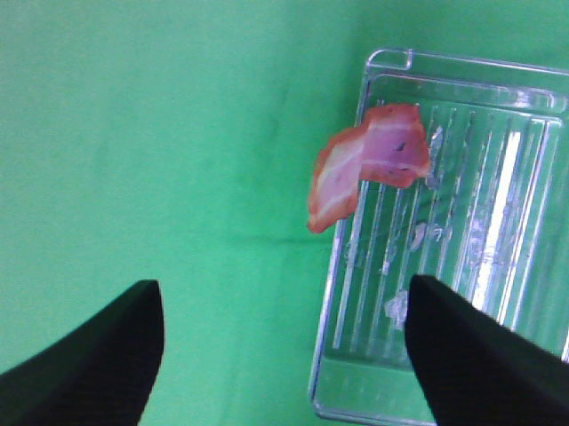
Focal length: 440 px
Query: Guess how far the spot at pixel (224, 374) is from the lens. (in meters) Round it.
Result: ~0.29 meters
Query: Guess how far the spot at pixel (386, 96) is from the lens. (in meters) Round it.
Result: ~0.26 meters
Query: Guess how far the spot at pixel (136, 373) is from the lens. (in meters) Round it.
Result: ~0.10 meters
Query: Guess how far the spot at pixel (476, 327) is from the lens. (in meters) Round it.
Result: ~0.09 meters
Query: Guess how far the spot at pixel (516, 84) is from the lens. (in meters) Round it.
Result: ~0.22 meters
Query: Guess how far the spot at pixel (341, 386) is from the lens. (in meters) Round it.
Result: ~0.29 meters
